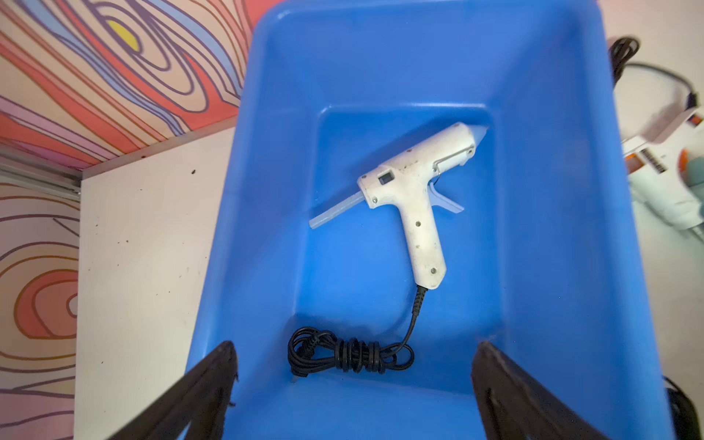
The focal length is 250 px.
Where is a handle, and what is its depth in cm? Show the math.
Location: (414, 206)
Endpoints: (407, 242), (438, 235)
Apparent size = √((438 - 407)² + (242 - 235)²) = 32 px
Physical size ≈ 3.5 cm
Distance = focal length · physical size / apparent size = 250 · 3.5 / 32 = 27.3 cm
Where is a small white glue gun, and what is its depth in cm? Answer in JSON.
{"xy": [394, 184], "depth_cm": 28.3}
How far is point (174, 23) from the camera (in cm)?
27.4
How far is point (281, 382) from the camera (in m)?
0.255
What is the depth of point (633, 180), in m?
0.280
